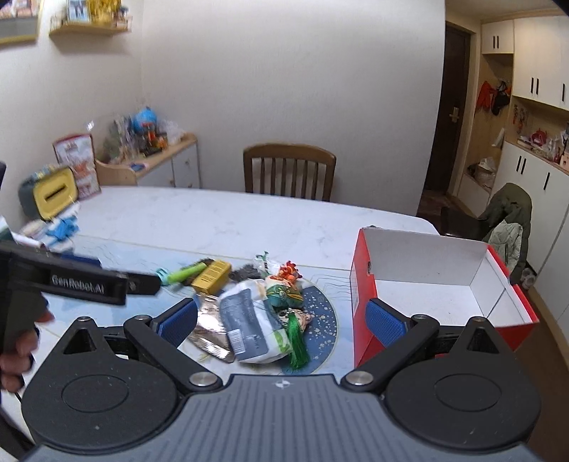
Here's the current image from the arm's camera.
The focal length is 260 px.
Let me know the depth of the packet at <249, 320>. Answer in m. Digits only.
0.332
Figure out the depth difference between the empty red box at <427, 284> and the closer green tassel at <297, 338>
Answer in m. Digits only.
0.132
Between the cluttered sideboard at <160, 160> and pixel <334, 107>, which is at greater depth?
pixel <334, 107>
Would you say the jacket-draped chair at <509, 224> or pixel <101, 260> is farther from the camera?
jacket-draped chair at <509, 224>
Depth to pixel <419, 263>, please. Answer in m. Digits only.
0.449
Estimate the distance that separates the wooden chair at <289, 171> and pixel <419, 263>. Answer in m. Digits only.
0.971
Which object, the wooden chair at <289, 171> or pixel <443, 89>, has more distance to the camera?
pixel <443, 89>
